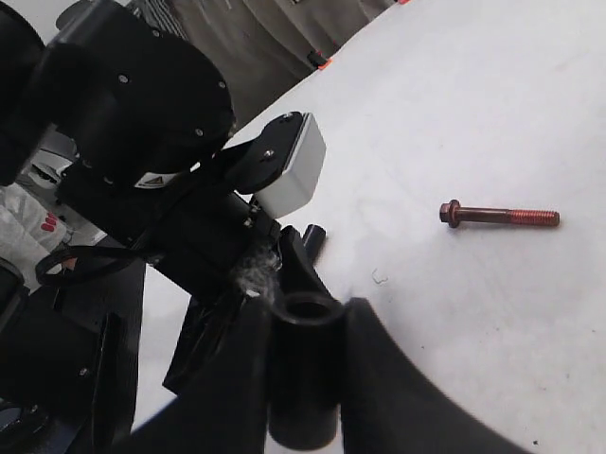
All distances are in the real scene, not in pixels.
Operator: Please determine how far apart the spot at (x=481, y=399) and the spot at (x=133, y=355) are.
Robot: Around 353 millimeters.
Operator: Estimate the camera's range to the short black tubular sleeve seen at (x=306, y=369).
Robot: About 104 millimeters from the camera.
Operator: Depth of the spot at (x=184, y=66) from the viewer?
Robot: The camera is 217 millimeters from the spot at (x=184, y=66).
Operator: Say the depth of the spot at (x=131, y=425).
Robot: The spot at (x=131, y=425) sits about 407 millimeters away.
Operator: What is the distance between the camera and the spot at (x=497, y=199)?
Robot: The spot at (x=497, y=199) sits about 330 millimeters away.
Operator: depth of the spot at (x=481, y=399)
Robot: Around 251 millimeters.
Operator: The spot at (x=131, y=425) to the short black tubular sleeve seen at (x=306, y=369), how far?
Robot: 372 millimeters or so.
Operator: Between the spot at (x=214, y=234) and the spot at (x=336, y=61), which is at greater depth?
Robot: The spot at (x=336, y=61) sits farther back.
